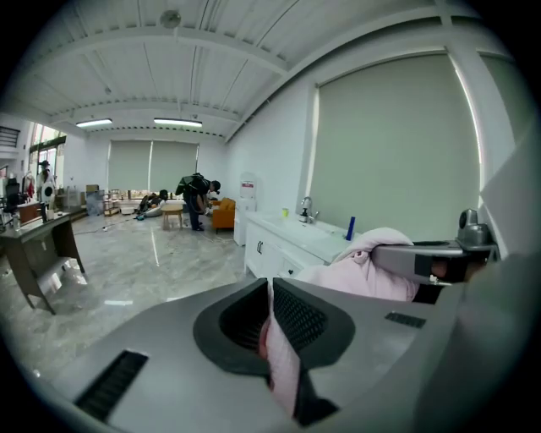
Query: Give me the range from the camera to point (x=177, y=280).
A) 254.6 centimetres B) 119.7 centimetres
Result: B) 119.7 centimetres
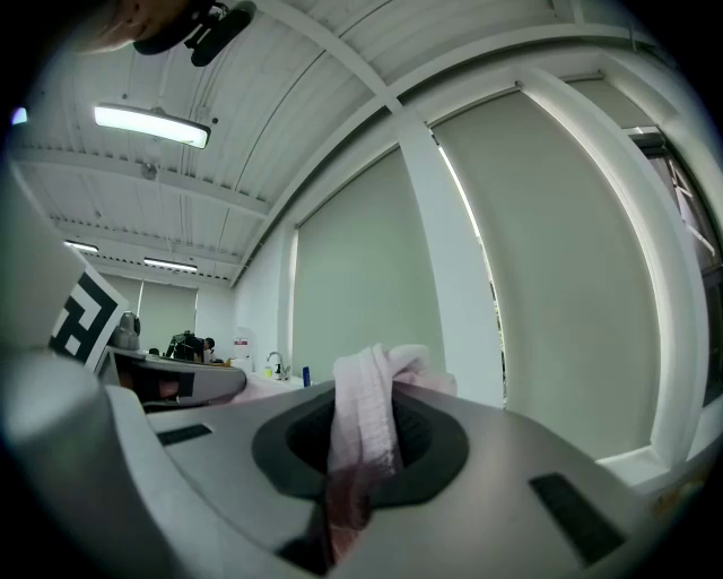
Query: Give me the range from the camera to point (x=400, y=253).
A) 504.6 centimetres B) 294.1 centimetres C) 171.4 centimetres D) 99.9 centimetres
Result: D) 99.9 centimetres
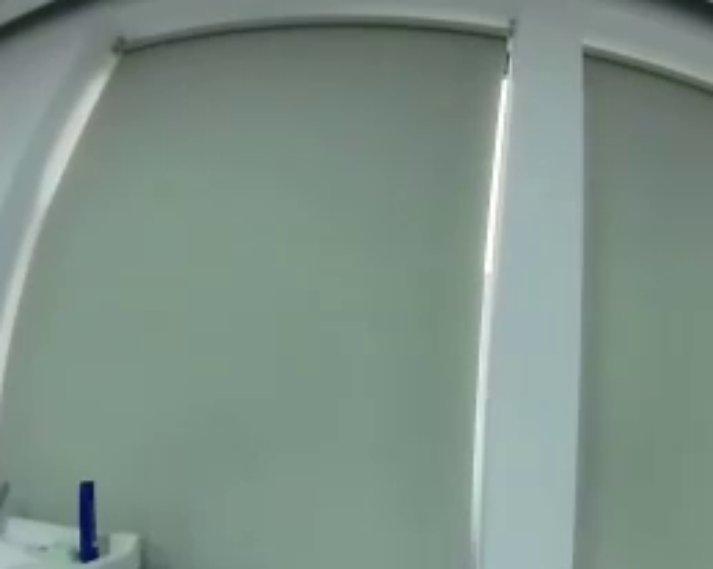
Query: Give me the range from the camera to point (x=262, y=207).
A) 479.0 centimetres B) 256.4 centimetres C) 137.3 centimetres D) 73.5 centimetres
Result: C) 137.3 centimetres
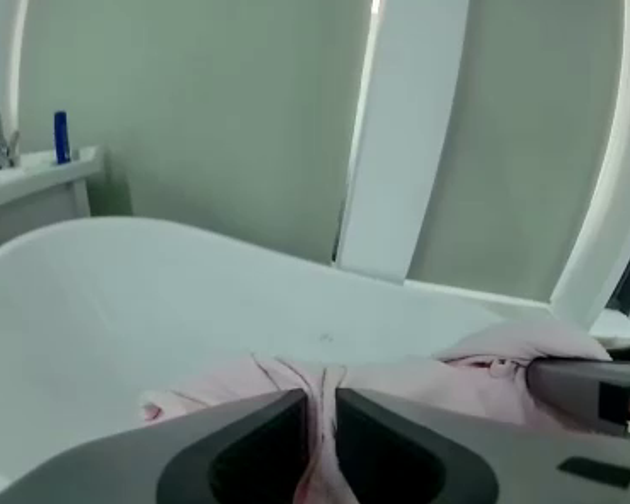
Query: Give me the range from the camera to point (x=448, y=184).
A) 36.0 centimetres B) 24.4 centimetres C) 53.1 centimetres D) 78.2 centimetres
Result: D) 78.2 centimetres
